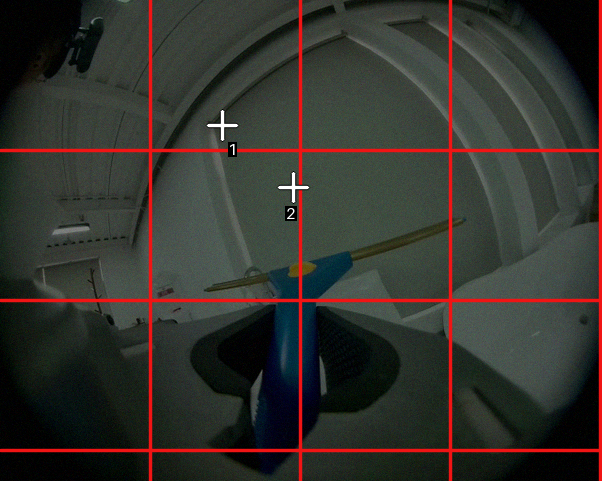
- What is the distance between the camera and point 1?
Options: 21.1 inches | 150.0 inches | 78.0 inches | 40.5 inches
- 40.5 inches
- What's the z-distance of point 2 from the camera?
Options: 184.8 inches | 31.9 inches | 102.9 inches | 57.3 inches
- 31.9 inches
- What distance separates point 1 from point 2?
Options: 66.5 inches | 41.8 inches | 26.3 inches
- 41.8 inches
